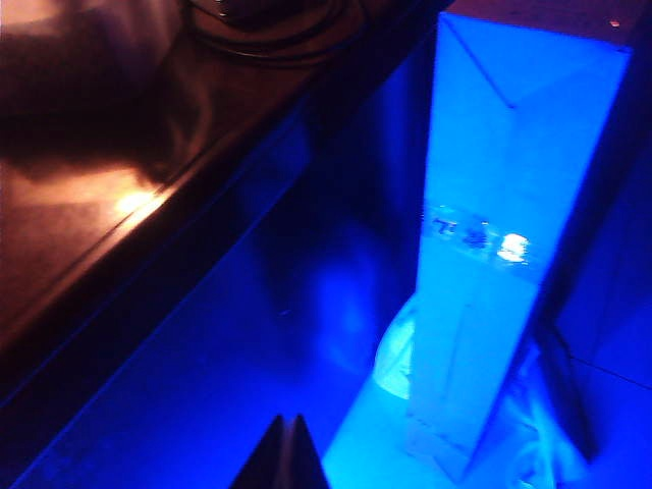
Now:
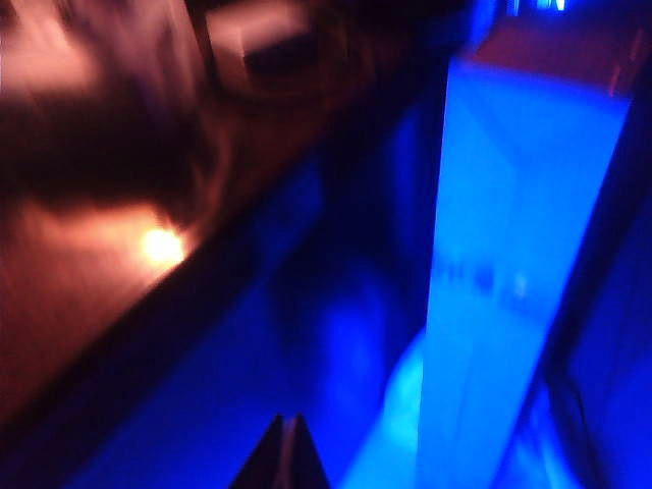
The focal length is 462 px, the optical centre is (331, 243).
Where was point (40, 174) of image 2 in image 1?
[6, 130]
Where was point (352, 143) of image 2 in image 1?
[340, 92]
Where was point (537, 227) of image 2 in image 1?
[532, 178]
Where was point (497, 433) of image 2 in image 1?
[487, 387]
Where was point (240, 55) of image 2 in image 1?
[218, 2]
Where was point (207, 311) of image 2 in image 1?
[190, 270]
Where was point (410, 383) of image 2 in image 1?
[400, 341]
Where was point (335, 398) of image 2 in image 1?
[327, 358]
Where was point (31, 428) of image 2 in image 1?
[5, 394]
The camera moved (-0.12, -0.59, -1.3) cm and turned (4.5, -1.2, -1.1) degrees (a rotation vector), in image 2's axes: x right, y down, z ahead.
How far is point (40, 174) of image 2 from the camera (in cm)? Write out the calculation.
Match in image 1: (6, 130)
Lens distortion: small
Without the rotation = (6, 130) rotated by (-4.5, 1.2, 1.1) degrees = (27, 163)
Disparity in x = 27 - 40 = -13 px
Pixels from centre = 27 - 331 = -304 px
Depth = (focal length * move right - pixels from centre * move ahead) / disparity = (462 * (-0.12) - (-304) * (-1.3)) / (-13) = (-55.44 - 395.2) / (-13) = -450.64 / (-13) = 34.7 cm
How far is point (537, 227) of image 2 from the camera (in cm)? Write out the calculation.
Match in image 1: (532, 178)
Lens distortion: small
Without the rotation = (532, 178) rotated by (-4.5, 1.2, 1.1) degrees = (543, 218)
Disparity in y = 218 - 227 = -9 px, too small to triangulate
Depth ≈ 35.4 cm
